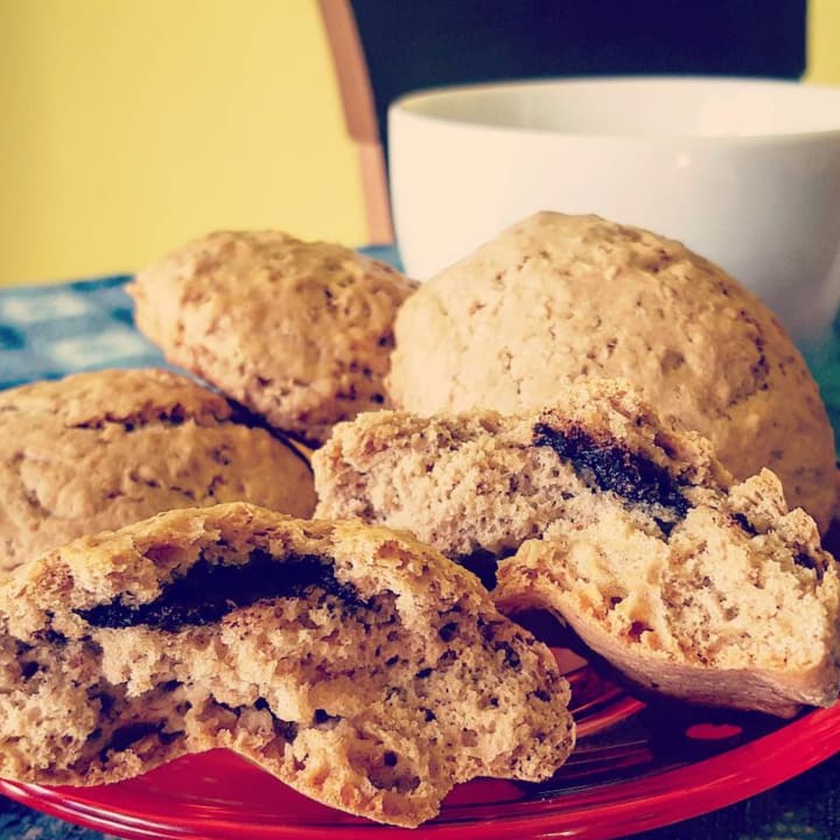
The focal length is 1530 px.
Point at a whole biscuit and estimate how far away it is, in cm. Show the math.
Location: (625, 335)
Endpoints: (419, 289), (821, 401)
Span in the image = √((821 − 419)² + (401 − 289)²) = 417 px
Physical span ≈ 6.5 cm
Distance from the camera = focal length × physical span ÷ span in the image = 1530 × 6.5 ÷ 417 = 23.8 cm
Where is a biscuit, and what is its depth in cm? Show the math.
Location: (277, 324)
Endpoints: (132, 282), (389, 357)
Span in the image = √((389 − 132)² + (357 − 282)²) = 268 px
Physical span ≈ 4.5 cm
Distance from the camera = focal length × physical span ÷ span in the image = 1530 × 4.5 ÷ 268 = 25.7 cm
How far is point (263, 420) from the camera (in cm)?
25.7
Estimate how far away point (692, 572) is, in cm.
20.6
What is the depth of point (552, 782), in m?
0.202
